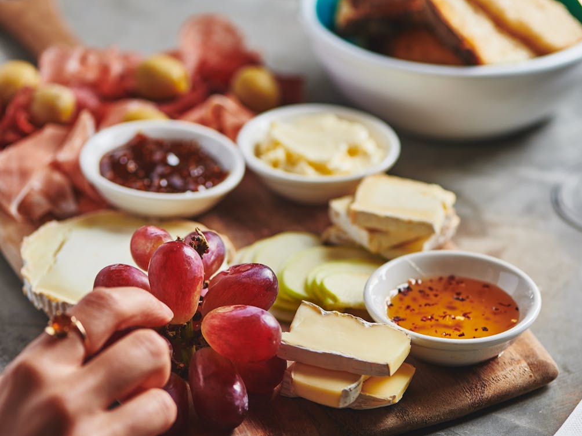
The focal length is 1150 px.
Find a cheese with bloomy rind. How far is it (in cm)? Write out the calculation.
Pixel: (82, 254)
Edge pixels: (24, 277), (199, 223)
Size in pixels = √((199 - 24)² + (277 - 223)²) = 183 px
True size ≈ 8.1 cm
Depth = focal length · true size / size in pixels = 1150 · 8.1 / 183 = 50.9 cm
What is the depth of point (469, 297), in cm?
47.9
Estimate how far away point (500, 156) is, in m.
0.634
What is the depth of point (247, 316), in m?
0.421
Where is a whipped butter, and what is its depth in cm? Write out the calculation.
Pixel: (320, 146)
Edge pixels: (257, 144), (385, 151)
Size in pixels = √((385 - 257)² + (151 - 144)²) = 128 px
True size ≈ 6.5 cm
Depth = focal length · true size / size in pixels = 1150 · 6.5 / 128 = 58.4 cm
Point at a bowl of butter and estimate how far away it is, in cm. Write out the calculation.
Pixel: (316, 150)
Edge pixels: (241, 151), (400, 148)
Size in pixels = √((400 - 241)² + (151 - 148)²) = 159 px
True size ≈ 8.0 cm
Depth = focal length · true size / size in pixels = 1150 · 8.0 / 159 = 57.9 cm
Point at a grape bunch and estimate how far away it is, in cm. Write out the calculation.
Pixel: (206, 323)
Edge pixels: (159, 227), (246, 413)
Size in pixels = √((246 - 159)² + (413 - 227)²) = 205 px
True size ≈ 7.7 cm
Depth = focal length · true size / size in pixels = 1150 · 7.7 / 205 = 43.2 cm
